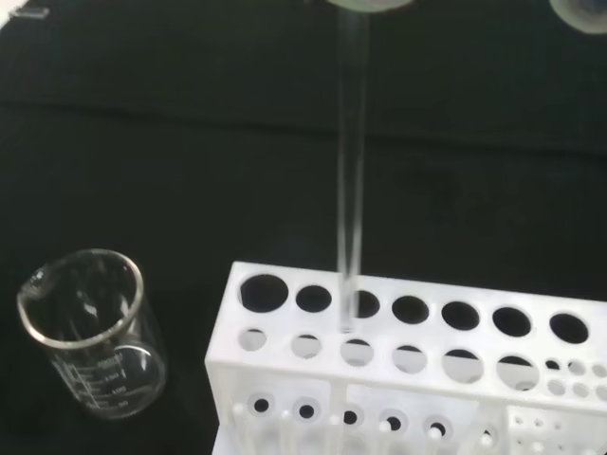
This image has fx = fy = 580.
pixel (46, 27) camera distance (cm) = 71.9
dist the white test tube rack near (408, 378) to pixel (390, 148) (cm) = 30.9
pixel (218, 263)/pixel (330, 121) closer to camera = pixel (218, 263)
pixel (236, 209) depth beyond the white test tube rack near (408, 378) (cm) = 20.6
